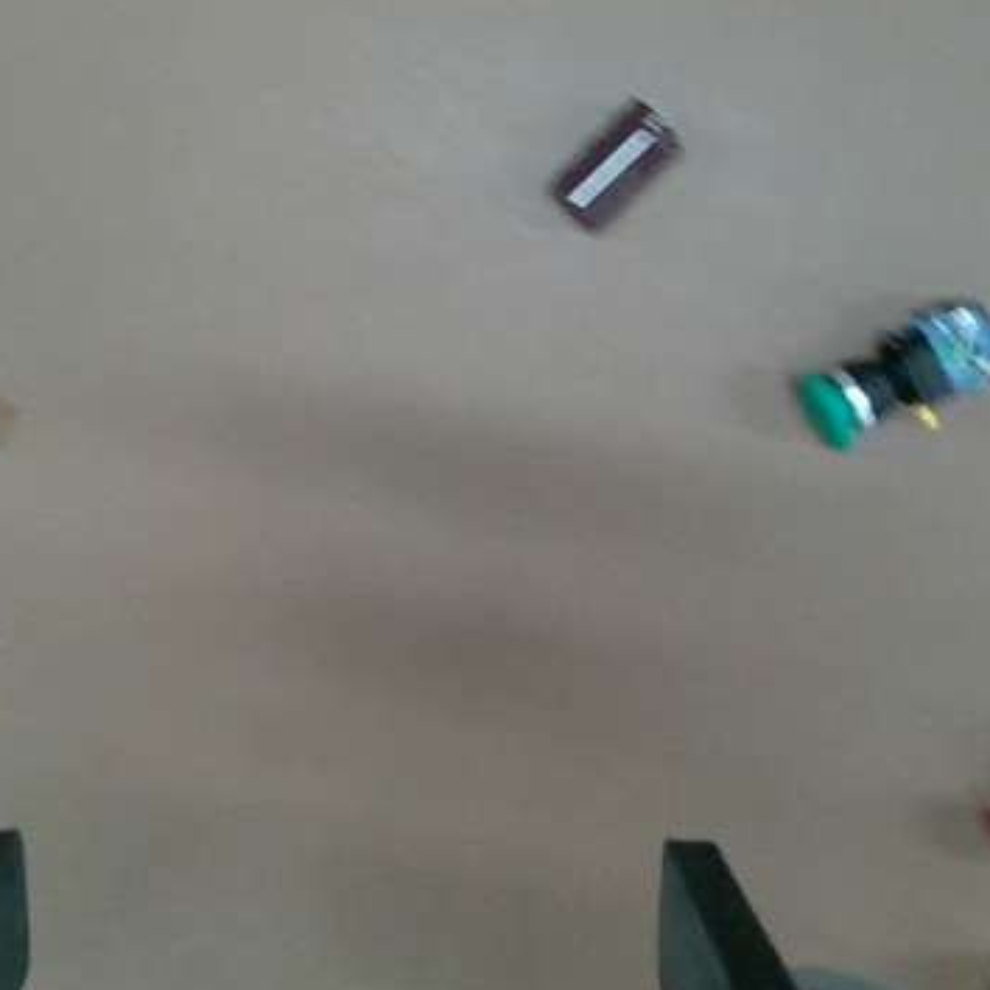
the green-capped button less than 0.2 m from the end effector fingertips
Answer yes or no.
No

